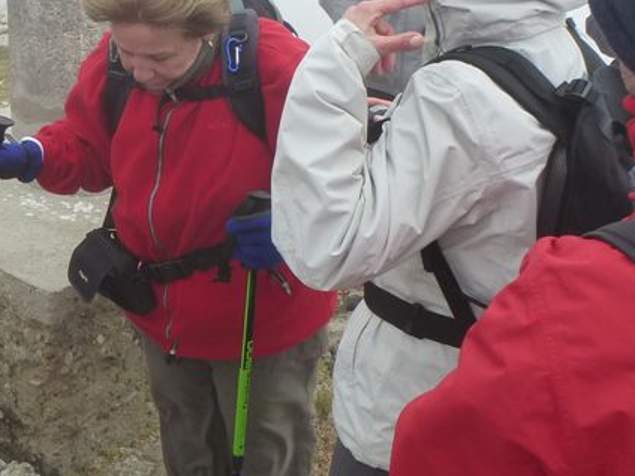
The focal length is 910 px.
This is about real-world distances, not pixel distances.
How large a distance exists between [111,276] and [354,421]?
1331 mm

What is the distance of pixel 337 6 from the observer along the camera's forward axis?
4.79 meters

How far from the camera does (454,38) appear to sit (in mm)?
2239

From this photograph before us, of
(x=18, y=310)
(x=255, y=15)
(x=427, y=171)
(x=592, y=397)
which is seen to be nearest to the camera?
(x=592, y=397)

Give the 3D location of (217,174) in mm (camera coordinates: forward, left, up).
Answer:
(3151, 350, 224)

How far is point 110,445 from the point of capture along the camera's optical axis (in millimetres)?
4638

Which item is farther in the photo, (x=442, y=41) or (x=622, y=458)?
(x=442, y=41)

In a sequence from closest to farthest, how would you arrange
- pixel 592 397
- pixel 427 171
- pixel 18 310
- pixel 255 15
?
pixel 592 397 < pixel 427 171 < pixel 255 15 < pixel 18 310

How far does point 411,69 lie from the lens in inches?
186

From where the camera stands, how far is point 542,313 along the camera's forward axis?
1.48 m

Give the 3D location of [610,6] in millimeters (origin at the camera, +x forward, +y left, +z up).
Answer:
(1664, -523, 418)

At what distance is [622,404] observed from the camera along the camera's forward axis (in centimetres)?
142

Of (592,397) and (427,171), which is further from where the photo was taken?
(427,171)

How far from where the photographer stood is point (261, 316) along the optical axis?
345 cm

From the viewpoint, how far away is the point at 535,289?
1.50 metres

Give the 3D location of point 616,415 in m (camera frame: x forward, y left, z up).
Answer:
(1.42, -0.44, -0.26)

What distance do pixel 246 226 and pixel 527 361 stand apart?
162 centimetres

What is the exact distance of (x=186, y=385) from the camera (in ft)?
12.4

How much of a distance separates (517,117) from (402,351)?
703 mm

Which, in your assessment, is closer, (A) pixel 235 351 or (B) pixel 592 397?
(B) pixel 592 397

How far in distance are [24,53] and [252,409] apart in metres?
2.73

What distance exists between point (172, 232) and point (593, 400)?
2.09 meters

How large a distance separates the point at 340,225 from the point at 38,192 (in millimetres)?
3328
